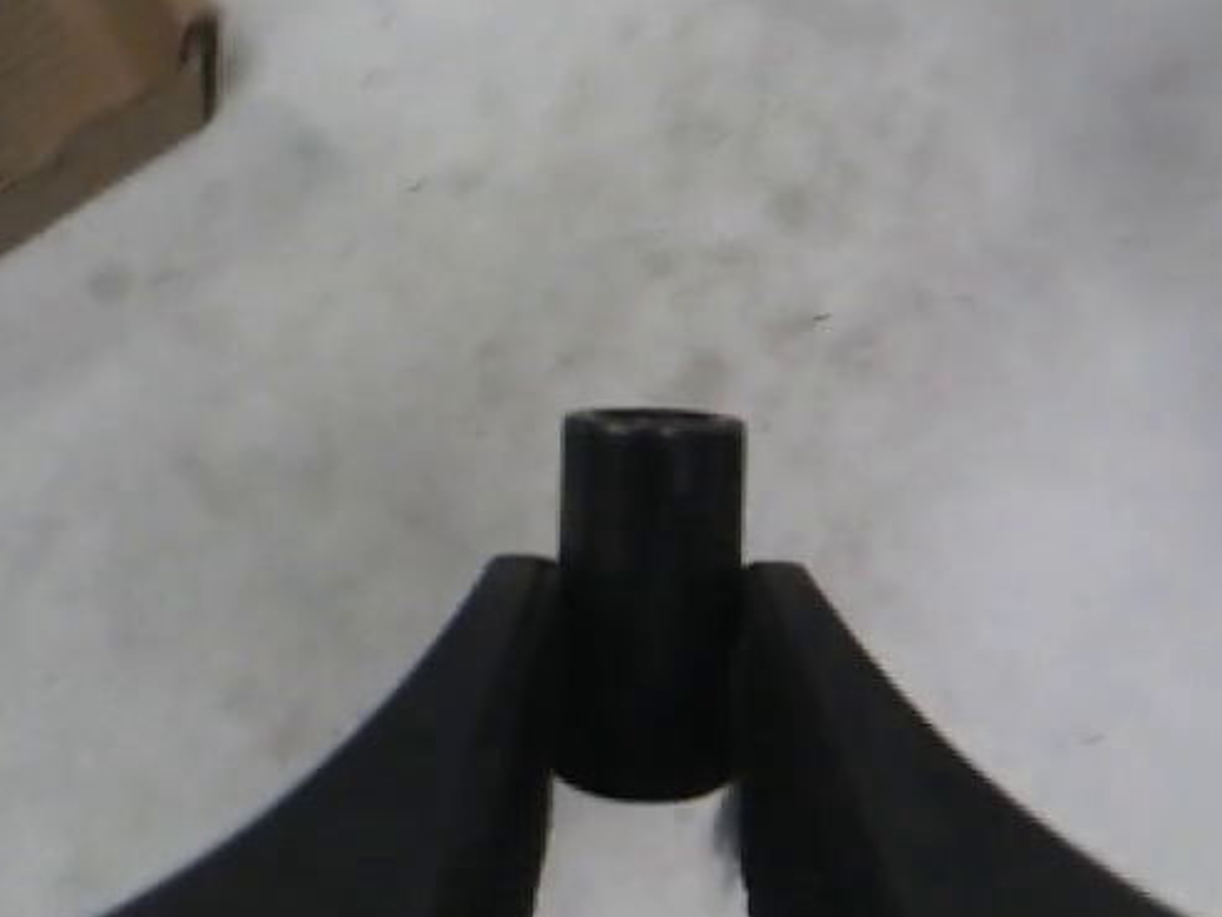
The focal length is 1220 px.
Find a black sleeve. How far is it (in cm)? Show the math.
Position in the image: (650, 521)
Opposite edges: (639, 802), (656, 411)
Apparent span = √((656 - 639)² + (802 - 411)²) = 391 px
Real span ≈ 3.5 cm
Distance = focal length × real span / apparent span = 1220 × 3.5 / 391 = 10.9 cm
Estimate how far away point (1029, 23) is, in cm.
33.9
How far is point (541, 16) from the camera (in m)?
0.302
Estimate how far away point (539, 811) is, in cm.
10.4
